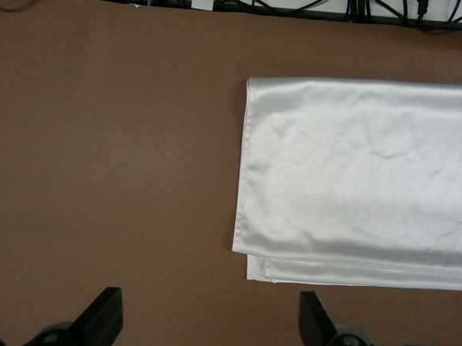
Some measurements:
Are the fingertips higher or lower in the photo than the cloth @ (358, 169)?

Lower.

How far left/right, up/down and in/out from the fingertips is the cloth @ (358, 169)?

9.2 in right, then 2.6 in up, then 14.7 in forward.

